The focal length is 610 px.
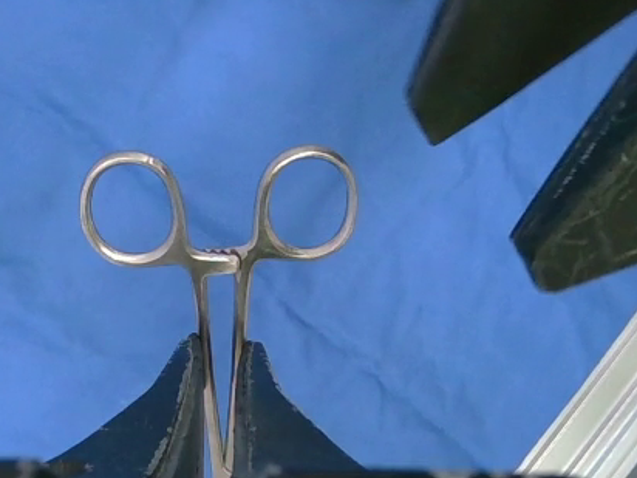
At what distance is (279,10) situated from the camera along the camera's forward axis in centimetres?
35.6

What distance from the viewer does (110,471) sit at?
0.225ft

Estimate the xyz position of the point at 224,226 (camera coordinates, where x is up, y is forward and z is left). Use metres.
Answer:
(0.007, 0.350, 0.054)

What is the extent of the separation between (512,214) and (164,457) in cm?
36.9

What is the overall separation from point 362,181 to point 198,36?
127 mm

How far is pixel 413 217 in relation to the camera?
0.389 metres

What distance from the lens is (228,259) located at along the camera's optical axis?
0.438 ft

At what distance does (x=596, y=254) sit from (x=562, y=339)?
1.169ft

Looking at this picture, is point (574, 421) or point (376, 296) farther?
point (574, 421)

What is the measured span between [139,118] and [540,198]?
27.6 centimetres

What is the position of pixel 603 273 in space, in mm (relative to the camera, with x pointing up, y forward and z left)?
(-6, 106, -47)

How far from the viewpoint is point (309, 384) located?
37.1 centimetres

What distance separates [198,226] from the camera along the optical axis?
1.134 ft

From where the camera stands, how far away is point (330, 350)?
374mm

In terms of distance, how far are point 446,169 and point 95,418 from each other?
260 mm

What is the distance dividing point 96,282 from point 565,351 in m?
0.315

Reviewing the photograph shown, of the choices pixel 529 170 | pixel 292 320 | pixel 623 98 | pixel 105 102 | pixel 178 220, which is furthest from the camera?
pixel 529 170

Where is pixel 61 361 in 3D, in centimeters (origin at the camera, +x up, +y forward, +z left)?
(-6.8, 32.3, 14.4)

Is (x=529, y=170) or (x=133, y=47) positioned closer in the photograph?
(x=133, y=47)

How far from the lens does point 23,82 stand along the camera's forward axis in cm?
31.3

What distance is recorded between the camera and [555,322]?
0.428m

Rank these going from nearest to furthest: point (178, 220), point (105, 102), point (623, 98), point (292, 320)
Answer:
point (623, 98) < point (178, 220) < point (105, 102) < point (292, 320)

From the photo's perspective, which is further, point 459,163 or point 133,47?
point 459,163
